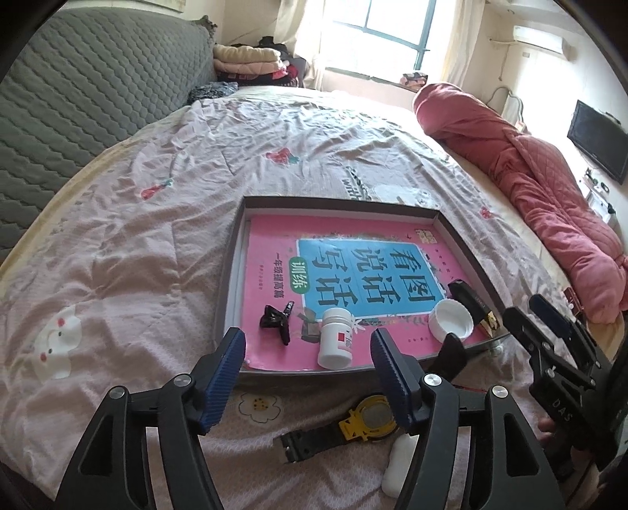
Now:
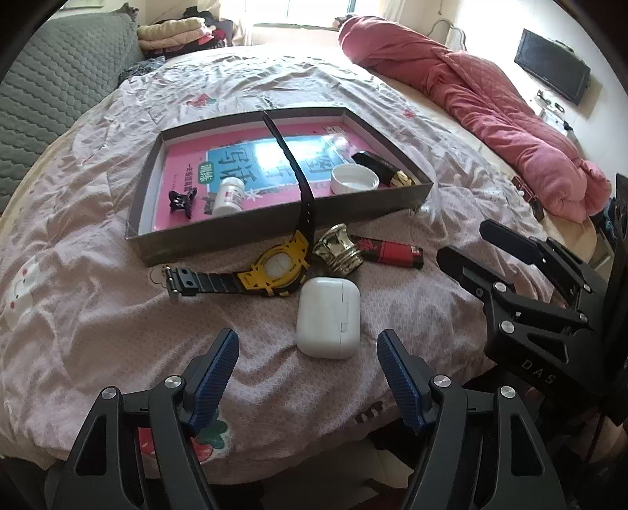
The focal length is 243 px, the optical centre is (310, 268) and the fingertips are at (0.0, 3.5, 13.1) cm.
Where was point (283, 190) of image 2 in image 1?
[385, 323]
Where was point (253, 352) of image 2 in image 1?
[342, 492]
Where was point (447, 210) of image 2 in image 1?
[517, 349]
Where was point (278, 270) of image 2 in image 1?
[376, 421]
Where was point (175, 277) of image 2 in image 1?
[291, 444]
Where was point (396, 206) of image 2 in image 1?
[480, 349]
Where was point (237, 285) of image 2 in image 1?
[339, 437]
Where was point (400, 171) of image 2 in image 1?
[490, 312]
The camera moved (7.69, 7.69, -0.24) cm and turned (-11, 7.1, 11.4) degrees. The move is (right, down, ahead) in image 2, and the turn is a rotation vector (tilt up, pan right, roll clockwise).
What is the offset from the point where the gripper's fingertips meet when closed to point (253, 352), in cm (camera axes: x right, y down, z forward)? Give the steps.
Match in image 1: (342, 492)
Lens distortion: too large to triangulate
Estimated depth ≈ 15.7 cm
Right of the camera ≈ -3.9 cm
Down from the camera ≈ 5.8 cm
From the fingertips = (right, down, depth) - fingertips = (-3.9, 5.8, 15.7) - (0.0, 3.5, 13.1) = (-3.9, 2.3, 2.6) cm
Between the fingers? no
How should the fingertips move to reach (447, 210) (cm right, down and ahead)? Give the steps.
Match in image 1: (517, 349)
Lens distortion: too large to triangulate
Estimated depth ≈ 25.2 cm
Right of the camera ≈ 16.5 cm
Down from the camera ≈ -7.0 cm
From the fingertips = (right, down, depth) - fingertips = (16.5, -7.0, 25.2) - (0.0, 3.5, 13.1) = (16.5, -10.5, 12.1) cm
Between the fingers? no
